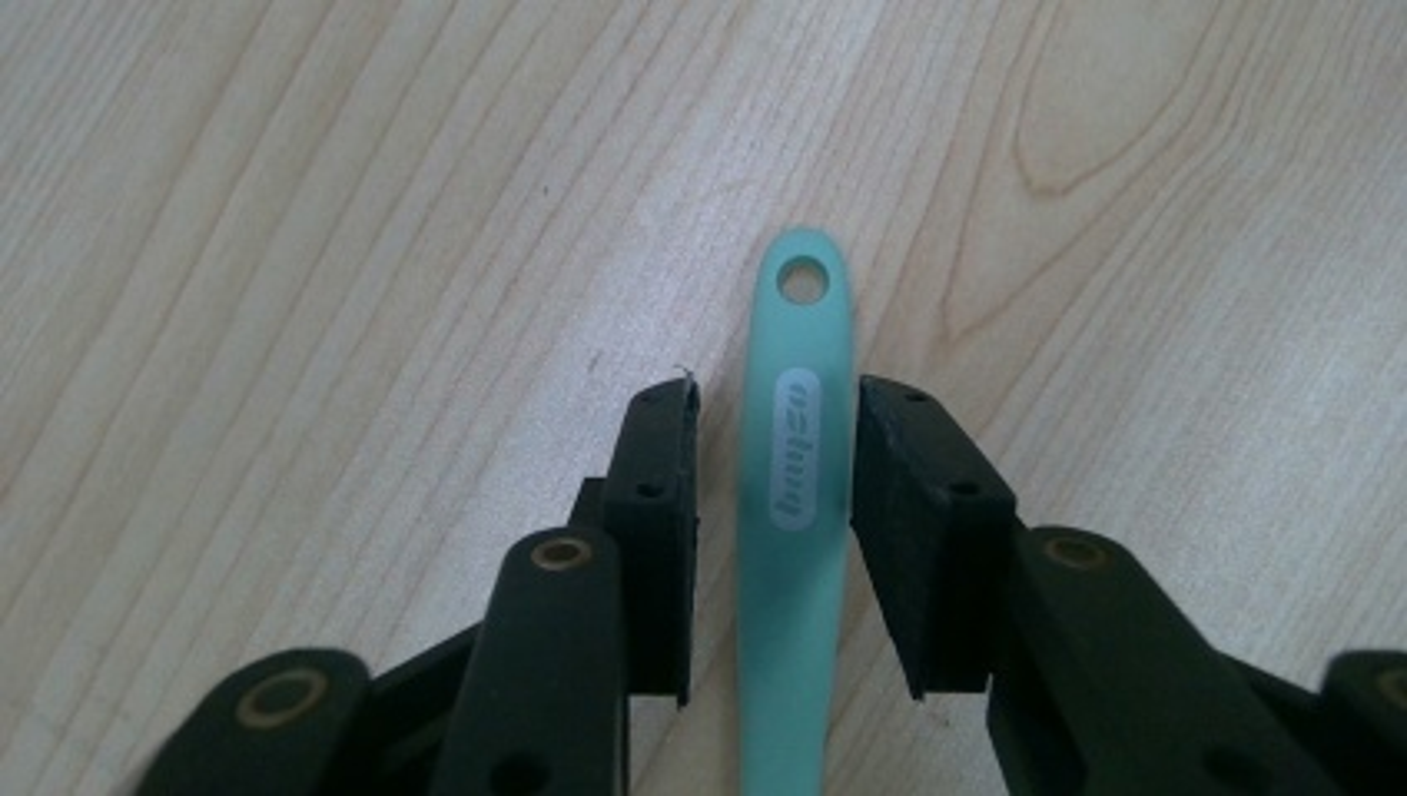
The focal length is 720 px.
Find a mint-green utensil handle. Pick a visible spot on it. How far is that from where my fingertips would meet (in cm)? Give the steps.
Where the fingertips would meet: at (765, 446), depth ≈ 11.4 cm
Mint-green utensil handle: at (794, 465), depth ≈ 9.4 cm
Forward = object depth − fingertip depth = 9.4 − 11.4 = -2.0 cm
Right of the fingertips ≈ 0.2 cm
Down from the fingertips ≈ 0.1 cm
Distance = √(forward² + right² + down²) = √((-2.0)² + 0.2² + 0.1²) = 2.0 cm
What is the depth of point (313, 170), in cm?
12.4
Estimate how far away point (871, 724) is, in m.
0.116
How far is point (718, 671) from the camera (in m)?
0.118
